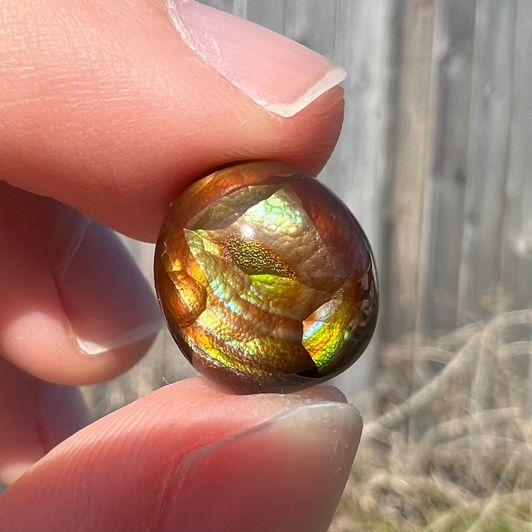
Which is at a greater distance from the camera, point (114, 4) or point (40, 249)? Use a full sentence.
Seen from the camera, of point (114, 4) and point (40, 249) the further one is point (40, 249).
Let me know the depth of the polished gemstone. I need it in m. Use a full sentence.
From where the picture was taken, the polished gemstone is about 0.05 meters away.
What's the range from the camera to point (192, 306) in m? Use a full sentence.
The image puts point (192, 306) at a depth of 0.05 meters.
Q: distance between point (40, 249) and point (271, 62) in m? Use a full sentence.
The actual distance between point (40, 249) and point (271, 62) is close to 0.03 meters.
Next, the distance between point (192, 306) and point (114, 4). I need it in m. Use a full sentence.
The real-world distance between point (192, 306) and point (114, 4) is approximately 0.02 meters.
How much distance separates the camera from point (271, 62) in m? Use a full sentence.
Looking through the camera, point (271, 62) is about 0.06 meters away.
